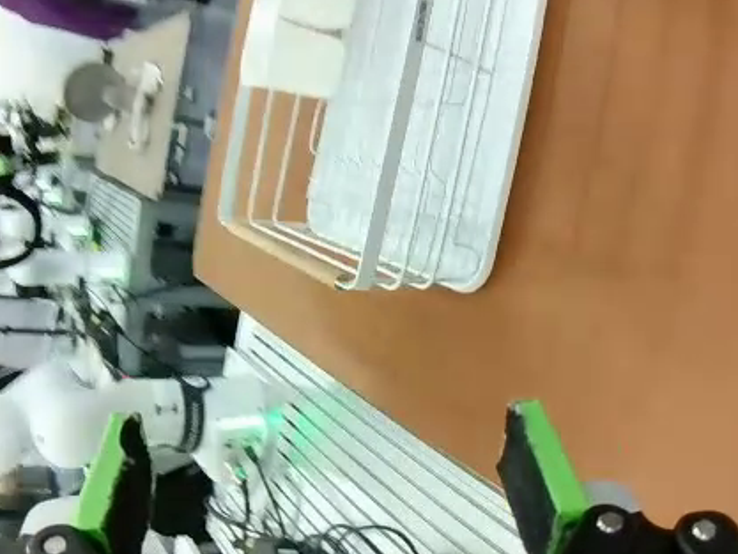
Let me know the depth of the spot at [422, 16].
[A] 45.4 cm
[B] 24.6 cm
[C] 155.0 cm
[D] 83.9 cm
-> [A]
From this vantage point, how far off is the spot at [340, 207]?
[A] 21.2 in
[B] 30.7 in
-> [B]
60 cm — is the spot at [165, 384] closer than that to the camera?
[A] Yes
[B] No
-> [B]
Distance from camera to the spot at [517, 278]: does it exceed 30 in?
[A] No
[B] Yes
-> [A]
